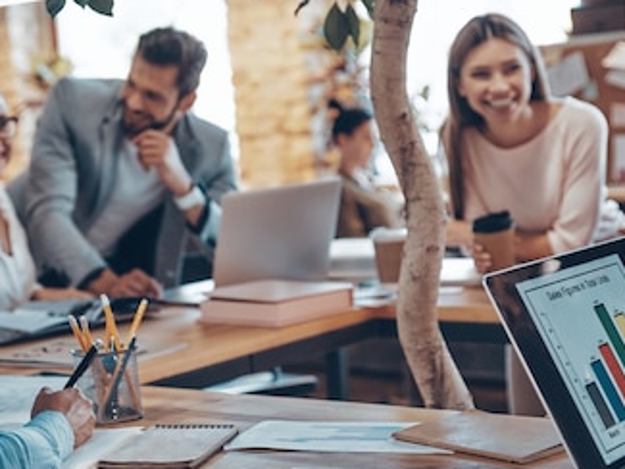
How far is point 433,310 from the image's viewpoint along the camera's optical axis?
89.0 inches

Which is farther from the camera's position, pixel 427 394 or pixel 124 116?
pixel 124 116

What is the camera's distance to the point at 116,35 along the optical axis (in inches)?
393

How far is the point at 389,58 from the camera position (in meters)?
2.15

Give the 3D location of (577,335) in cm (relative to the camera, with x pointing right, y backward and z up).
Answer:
(31, -162, -12)

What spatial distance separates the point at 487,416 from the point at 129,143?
2.36m

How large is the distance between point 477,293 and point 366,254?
0.67m

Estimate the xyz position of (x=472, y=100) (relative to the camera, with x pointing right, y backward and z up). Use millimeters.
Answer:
(439, -3828, 368)

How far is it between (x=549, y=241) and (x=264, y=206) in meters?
0.75

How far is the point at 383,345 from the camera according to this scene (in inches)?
156

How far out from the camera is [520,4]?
8.36 meters

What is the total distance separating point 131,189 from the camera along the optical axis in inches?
163

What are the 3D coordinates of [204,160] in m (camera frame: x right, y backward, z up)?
(-0.33, -4.21, 0.23)

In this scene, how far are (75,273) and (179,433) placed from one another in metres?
1.86

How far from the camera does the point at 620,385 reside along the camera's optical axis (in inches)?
65.0

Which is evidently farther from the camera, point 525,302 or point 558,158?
point 558,158

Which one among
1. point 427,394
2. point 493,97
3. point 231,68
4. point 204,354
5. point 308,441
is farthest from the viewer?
point 231,68

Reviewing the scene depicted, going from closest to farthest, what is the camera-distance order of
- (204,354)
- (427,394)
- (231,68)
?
(427,394)
(204,354)
(231,68)

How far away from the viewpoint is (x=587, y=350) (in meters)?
1.62

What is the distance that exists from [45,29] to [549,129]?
6.95 metres

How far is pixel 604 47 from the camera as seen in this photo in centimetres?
626

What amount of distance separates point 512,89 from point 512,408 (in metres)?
0.94

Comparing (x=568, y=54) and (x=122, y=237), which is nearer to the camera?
(x=122, y=237)
